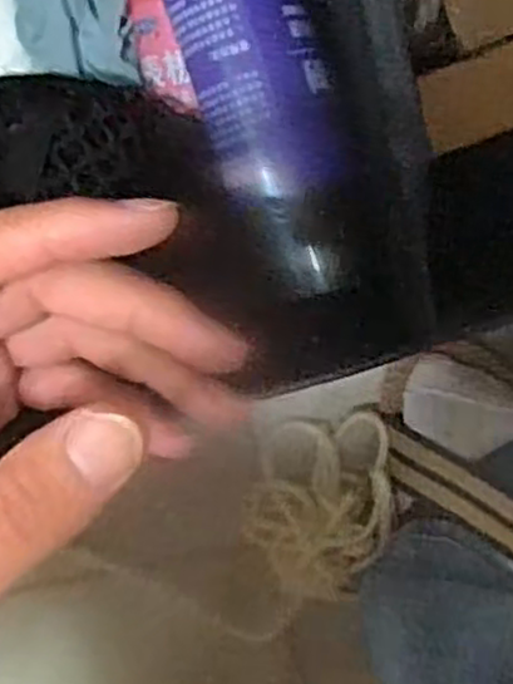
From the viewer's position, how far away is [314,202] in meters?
0.42

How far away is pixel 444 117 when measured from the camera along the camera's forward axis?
416 millimetres

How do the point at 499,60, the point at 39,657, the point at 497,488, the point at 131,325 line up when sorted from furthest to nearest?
the point at 39,657 > the point at 497,488 > the point at 499,60 > the point at 131,325

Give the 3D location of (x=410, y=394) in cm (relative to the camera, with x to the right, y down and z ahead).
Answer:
(9.3, 3.1, 52.8)

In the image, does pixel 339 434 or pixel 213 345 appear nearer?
pixel 213 345

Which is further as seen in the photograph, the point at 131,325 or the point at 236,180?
the point at 236,180

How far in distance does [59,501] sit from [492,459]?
374 millimetres

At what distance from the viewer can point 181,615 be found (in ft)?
2.01

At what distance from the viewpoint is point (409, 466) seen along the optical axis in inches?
20.79

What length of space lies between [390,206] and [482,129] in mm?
59

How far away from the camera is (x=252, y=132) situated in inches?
15.76

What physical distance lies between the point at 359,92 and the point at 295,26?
4.3cm

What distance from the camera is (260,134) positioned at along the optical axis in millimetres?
401

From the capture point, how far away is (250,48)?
0.39m

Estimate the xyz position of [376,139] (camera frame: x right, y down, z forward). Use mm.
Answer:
(58, -98, 419)

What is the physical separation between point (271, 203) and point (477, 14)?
0.434ft

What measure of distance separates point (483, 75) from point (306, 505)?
10.99 inches

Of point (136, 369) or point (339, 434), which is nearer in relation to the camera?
point (136, 369)

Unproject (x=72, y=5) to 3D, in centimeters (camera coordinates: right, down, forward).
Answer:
(-10.1, -18.6, 48.4)

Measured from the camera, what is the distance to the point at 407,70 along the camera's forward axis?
0.41 m

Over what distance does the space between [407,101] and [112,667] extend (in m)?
0.43

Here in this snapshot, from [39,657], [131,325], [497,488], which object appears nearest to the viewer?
[131,325]

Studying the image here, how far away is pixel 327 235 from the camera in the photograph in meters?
0.43
